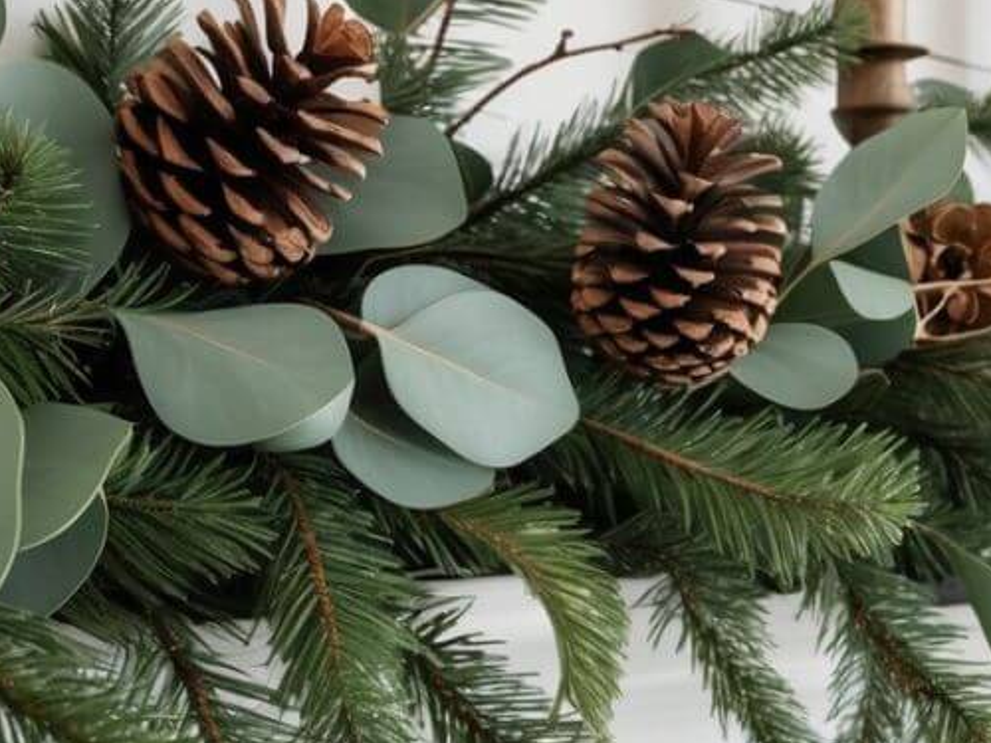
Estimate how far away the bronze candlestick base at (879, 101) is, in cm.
86.4
